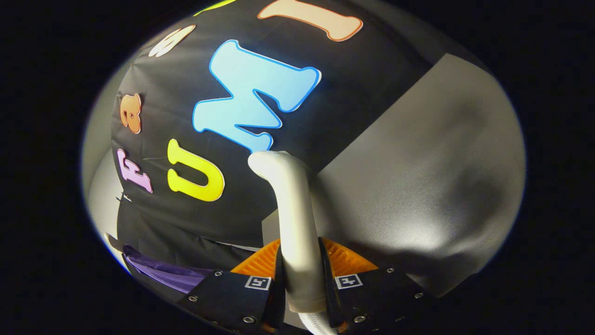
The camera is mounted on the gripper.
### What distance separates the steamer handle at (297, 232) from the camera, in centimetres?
It's roughly 11.1 centimetres from the lens.

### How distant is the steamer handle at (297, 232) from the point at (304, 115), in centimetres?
Just about 37.8 centimetres.

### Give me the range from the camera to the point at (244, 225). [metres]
It's about 0.783 metres away.

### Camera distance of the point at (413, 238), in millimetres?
About 90 millimetres.

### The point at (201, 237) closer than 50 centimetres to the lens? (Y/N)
N

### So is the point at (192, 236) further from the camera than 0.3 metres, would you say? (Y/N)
Y

